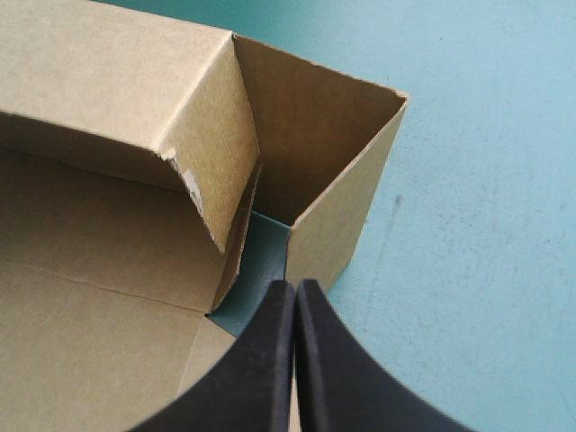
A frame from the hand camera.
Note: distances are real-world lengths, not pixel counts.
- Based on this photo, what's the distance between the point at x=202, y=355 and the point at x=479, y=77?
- approx. 15.4 inches
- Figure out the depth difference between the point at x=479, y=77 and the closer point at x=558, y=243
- approx. 3.5 inches
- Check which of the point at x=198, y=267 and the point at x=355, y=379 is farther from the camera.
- the point at x=198, y=267
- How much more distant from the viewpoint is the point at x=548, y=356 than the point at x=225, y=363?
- approx. 10.5 inches
